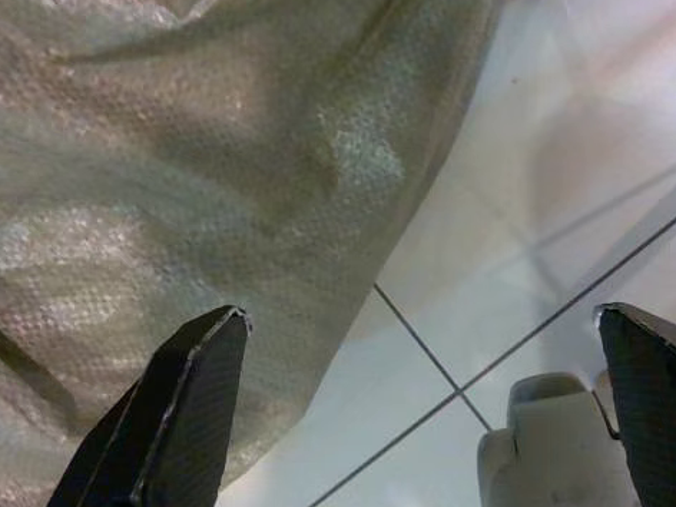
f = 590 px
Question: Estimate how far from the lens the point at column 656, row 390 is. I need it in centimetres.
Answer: Maybe 8.7 centimetres.

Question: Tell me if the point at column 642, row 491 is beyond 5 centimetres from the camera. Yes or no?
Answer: Yes.

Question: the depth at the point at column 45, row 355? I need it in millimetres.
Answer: The point at column 45, row 355 sits about 200 millimetres away.

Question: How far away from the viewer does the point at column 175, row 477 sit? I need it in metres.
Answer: 0.078 metres or so.

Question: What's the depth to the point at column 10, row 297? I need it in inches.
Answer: The depth is 7.6 inches.

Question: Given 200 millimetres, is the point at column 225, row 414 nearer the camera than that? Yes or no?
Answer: Yes.

